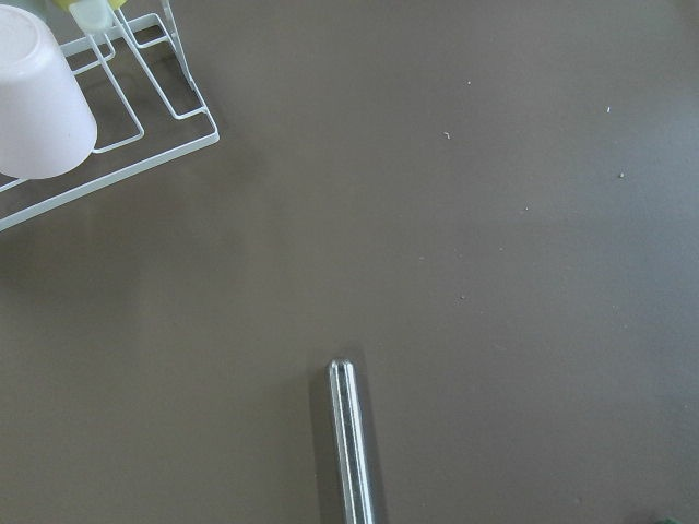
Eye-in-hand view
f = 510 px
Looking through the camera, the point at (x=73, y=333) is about 39.7 cm away.
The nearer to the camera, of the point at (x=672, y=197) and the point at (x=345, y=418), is the point at (x=345, y=418).
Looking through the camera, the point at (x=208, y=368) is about 40.4 cm away.
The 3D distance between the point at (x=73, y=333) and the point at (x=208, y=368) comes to 10.7 cm.
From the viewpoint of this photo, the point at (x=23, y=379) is 38.4 cm away.
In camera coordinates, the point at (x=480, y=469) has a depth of 41.2 cm.
